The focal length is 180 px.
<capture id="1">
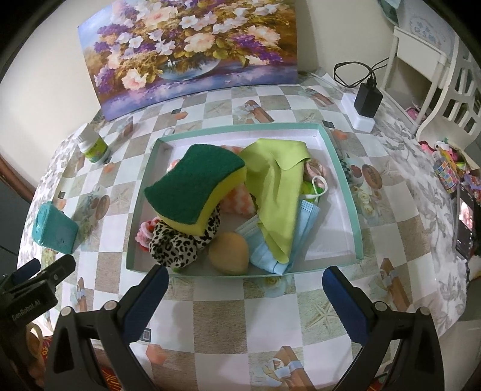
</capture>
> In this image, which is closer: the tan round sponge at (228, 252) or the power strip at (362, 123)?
the tan round sponge
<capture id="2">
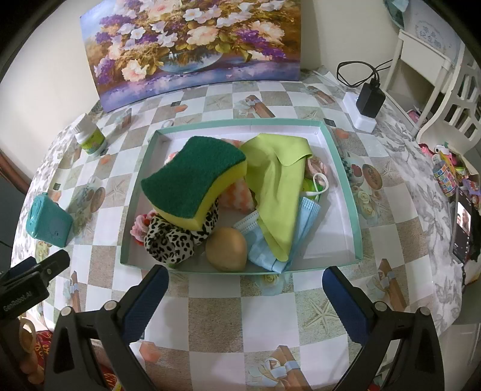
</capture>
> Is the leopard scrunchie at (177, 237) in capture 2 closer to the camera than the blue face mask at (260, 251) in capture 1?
yes
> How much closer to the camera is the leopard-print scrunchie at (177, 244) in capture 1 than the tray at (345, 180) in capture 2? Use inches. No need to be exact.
2 in
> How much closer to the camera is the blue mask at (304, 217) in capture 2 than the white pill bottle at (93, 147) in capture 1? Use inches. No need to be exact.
4 in
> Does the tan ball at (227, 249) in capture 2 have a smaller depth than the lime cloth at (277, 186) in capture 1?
yes
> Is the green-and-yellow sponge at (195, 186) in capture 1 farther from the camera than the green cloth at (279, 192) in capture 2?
no
